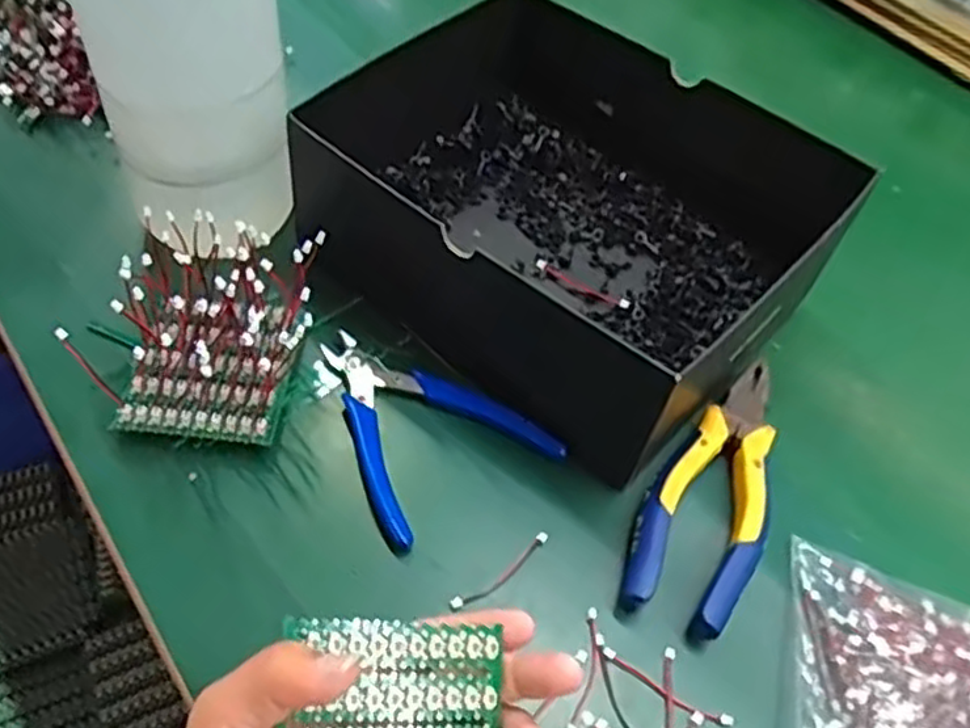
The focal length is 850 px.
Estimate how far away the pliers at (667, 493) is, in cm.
39.9
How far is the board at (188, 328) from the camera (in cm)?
42.2
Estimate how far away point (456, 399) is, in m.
0.417
